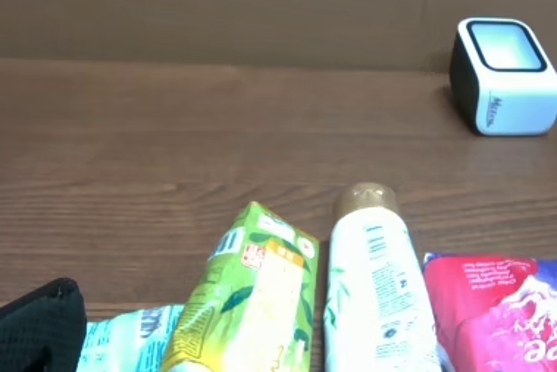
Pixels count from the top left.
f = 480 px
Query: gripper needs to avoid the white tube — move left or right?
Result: Left
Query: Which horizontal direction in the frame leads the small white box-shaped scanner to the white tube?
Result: Left
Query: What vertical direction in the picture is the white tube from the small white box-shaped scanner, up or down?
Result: Down
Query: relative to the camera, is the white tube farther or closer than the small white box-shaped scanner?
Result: Closer
